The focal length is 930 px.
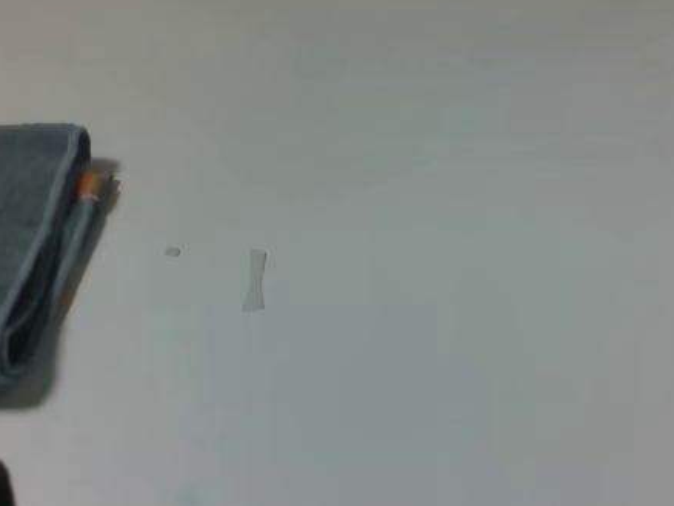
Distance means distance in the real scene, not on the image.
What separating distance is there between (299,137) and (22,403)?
0.223 meters

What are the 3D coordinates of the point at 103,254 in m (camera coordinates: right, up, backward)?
(-0.126, -0.001, -0.509)

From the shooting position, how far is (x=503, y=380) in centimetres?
43.9

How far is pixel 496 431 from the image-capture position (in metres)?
0.421

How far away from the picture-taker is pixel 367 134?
1.847 ft

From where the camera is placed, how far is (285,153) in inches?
21.88

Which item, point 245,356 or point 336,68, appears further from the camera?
point 336,68

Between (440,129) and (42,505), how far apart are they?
0.999ft

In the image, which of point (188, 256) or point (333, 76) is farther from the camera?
point (333, 76)

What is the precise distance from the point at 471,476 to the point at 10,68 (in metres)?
0.413

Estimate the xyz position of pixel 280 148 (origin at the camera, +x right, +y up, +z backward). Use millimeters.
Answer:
(-33, 62, -559)

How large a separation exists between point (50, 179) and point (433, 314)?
0.225 metres

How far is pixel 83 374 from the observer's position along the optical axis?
0.457m

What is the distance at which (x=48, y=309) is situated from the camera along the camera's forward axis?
47.3cm

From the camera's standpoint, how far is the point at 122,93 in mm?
602

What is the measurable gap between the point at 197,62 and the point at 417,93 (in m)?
0.147

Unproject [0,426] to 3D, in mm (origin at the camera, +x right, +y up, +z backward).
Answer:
(-157, -81, -439)

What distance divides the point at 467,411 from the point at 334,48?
29.0cm

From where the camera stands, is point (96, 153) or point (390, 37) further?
point (390, 37)

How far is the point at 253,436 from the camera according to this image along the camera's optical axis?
1.402ft

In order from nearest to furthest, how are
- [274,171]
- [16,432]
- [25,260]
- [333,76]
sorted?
[16,432]
[25,260]
[274,171]
[333,76]

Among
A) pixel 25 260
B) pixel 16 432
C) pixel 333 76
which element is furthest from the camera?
pixel 333 76

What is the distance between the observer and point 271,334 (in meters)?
0.466
